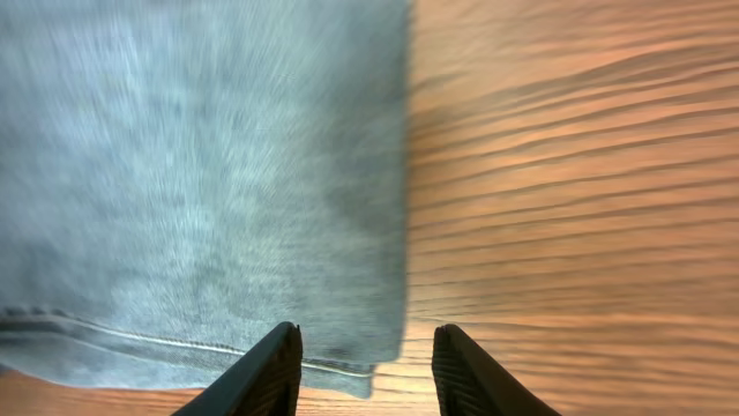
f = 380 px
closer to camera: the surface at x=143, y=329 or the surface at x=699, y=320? The surface at x=699, y=320 is nearer the lens.
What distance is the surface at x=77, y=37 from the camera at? About 18.6 cm from the camera.
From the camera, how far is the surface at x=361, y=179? Depth: 18.3 cm.
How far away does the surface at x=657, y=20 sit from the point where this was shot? Roughly 15.2 cm.
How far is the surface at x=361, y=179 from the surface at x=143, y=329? ~16.0 cm
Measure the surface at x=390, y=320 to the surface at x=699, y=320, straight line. ~14.7 cm
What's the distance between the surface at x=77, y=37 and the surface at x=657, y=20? 26.6 cm
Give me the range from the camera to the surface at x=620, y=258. Looks like 17.5 cm.
